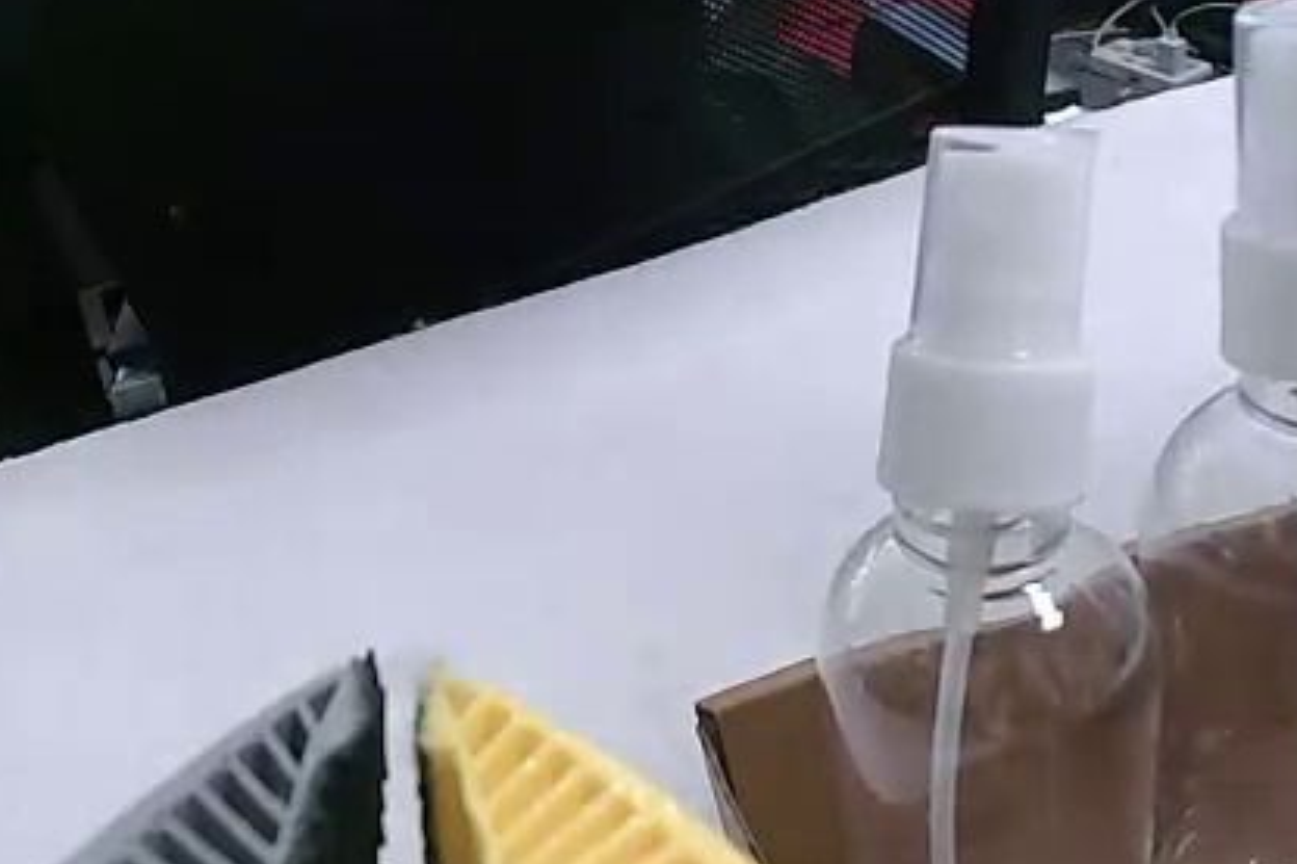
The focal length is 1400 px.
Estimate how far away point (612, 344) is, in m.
0.436
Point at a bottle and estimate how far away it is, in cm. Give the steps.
Location: (986, 625)
Endpoints: (824, 634), (1147, 601)
Span in the image = √((1147 − 824)² + (634 − 601)²) = 325 px
True span ≈ 4.1 cm
Depth = focal length × true span ÷ span in the image = 1400 × 4.1 ÷ 325 = 17.7 cm
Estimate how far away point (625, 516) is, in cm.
36.7
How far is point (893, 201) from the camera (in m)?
0.461
